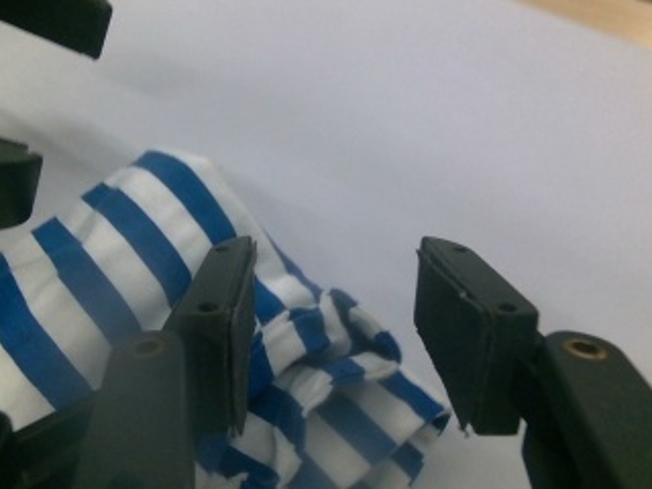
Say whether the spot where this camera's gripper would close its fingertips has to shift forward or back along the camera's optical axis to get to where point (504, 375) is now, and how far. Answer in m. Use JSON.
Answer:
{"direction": "back", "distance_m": 0.038}

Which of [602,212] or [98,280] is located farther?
[602,212]

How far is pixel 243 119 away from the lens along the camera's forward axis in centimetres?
20.9

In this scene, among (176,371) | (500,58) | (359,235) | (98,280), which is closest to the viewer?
(176,371)

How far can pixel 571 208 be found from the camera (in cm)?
18.8

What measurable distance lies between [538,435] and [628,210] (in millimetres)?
157

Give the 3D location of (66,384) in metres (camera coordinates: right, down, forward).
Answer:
(-0.064, 0.034, 0.104)

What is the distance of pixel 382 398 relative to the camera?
0.404 ft

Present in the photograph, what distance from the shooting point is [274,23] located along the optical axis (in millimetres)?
254

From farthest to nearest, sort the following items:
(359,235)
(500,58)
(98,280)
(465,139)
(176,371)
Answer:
(500,58) → (465,139) → (359,235) → (98,280) → (176,371)

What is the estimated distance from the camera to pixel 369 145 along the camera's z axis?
203mm

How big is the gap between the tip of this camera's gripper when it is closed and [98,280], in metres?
0.065

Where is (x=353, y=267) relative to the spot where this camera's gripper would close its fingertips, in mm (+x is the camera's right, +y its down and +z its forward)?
(9, 2, 54)

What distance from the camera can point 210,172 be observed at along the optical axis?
0.442 feet

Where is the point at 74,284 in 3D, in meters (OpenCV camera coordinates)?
(-0.070, 0.011, 0.118)

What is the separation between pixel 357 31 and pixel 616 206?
160 millimetres

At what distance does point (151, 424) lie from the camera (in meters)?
0.051

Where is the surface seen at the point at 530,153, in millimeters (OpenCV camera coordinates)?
(92, -41, 205)

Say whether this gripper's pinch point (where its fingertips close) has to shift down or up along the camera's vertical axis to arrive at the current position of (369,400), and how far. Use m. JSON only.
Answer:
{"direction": "down", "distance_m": 0.037}

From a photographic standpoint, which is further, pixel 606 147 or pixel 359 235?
pixel 606 147

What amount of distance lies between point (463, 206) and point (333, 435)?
0.108 metres

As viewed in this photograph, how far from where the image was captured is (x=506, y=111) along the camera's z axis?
220 mm

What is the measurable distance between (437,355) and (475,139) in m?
0.144

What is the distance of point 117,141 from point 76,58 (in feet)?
0.244

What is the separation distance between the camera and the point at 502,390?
0.247 ft

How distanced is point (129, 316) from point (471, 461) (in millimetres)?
107

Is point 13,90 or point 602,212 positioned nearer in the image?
point 602,212
